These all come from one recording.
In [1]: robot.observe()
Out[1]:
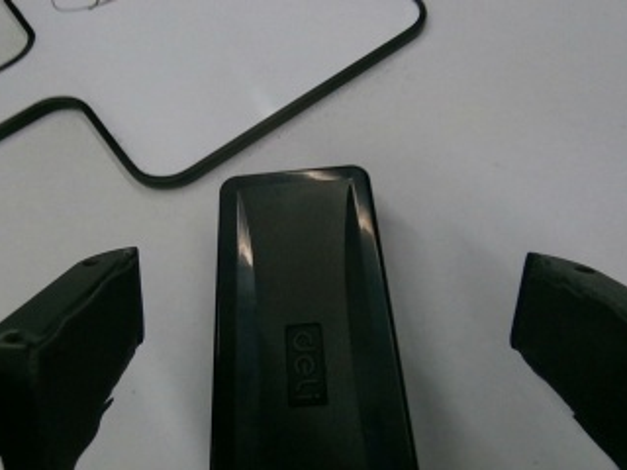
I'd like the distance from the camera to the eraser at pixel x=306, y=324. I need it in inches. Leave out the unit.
4.4

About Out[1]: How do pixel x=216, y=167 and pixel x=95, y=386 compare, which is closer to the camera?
pixel x=95, y=386

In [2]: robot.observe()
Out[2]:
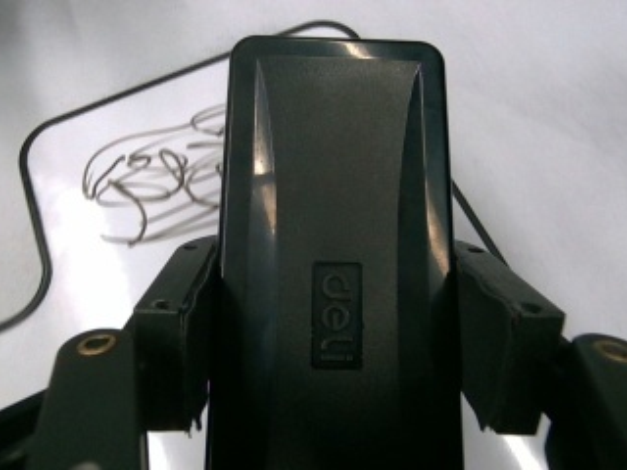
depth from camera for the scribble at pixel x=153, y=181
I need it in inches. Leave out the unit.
6.8

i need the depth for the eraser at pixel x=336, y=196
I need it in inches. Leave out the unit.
3.1

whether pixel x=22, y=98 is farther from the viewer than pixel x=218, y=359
yes

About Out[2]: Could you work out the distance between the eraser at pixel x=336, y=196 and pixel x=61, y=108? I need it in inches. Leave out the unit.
6.8

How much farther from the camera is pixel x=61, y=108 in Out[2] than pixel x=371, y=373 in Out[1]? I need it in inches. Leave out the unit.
3.3

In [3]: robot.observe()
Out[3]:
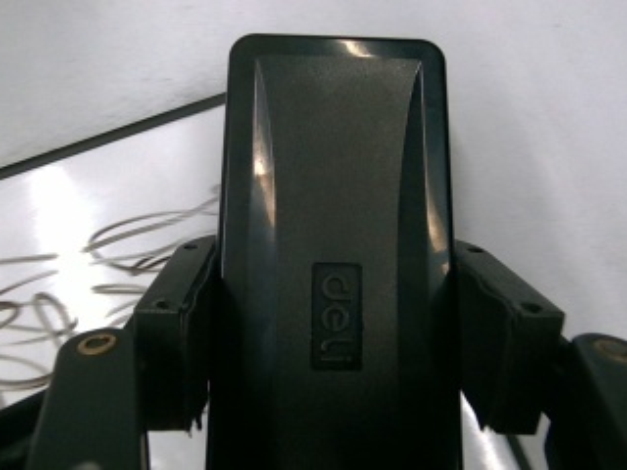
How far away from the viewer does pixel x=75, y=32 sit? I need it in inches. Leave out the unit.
5.0

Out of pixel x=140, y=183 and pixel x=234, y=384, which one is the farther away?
pixel x=140, y=183

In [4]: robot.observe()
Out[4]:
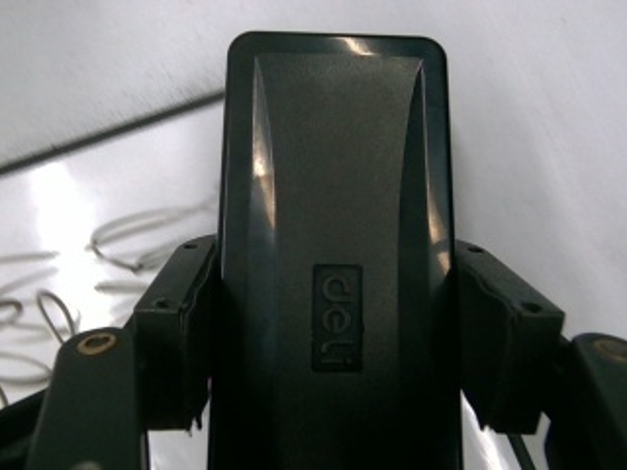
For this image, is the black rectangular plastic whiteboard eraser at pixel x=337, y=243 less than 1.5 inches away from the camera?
no

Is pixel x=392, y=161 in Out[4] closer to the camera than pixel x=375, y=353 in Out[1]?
yes

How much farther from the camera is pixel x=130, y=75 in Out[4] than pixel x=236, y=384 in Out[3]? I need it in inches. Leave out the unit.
2.0

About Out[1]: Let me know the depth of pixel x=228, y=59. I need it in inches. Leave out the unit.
7.7

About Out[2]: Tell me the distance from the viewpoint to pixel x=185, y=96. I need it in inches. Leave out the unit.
7.4

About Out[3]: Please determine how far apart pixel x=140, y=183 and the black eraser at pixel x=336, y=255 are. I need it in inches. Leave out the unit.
2.7

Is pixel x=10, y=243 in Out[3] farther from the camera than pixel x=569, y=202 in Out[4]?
no

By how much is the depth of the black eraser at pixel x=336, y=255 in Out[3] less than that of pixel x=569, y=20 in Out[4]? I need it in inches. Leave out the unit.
2.5

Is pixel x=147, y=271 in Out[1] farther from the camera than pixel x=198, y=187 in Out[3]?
yes

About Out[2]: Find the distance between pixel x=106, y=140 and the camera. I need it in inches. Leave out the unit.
7.1

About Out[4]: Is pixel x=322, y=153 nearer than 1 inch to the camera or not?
no

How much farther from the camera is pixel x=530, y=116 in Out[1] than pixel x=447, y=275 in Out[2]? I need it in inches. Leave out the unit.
3.9

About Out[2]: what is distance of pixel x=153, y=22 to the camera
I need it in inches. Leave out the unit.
8.2

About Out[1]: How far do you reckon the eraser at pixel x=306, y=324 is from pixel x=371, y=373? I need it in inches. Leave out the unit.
0.8

